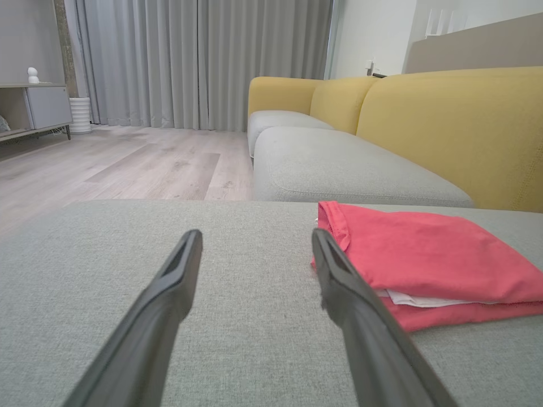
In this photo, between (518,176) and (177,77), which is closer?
(518,176)

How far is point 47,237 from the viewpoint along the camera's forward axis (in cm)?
32.7

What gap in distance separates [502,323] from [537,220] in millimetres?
381

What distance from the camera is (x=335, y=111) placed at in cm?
204.9

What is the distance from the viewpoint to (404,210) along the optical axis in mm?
502

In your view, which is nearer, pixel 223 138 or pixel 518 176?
pixel 518 176

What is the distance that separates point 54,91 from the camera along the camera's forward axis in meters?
2.219

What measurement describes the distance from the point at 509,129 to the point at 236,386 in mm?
894

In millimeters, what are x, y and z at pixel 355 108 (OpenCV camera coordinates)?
(508, -577, 1731)

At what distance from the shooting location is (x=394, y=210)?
19.83 inches

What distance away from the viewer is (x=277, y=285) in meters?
0.263

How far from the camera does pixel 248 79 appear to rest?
3.472 m

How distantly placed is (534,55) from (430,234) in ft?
3.762

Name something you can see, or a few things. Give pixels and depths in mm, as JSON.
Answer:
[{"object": "white ribbed pot", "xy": [80, 115], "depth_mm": 2706}]

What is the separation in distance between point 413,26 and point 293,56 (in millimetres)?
1962

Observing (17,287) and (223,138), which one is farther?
(223,138)

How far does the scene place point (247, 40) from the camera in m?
3.313

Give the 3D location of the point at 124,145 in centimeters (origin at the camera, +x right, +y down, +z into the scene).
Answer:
(-132.8, -52.7, 243.3)
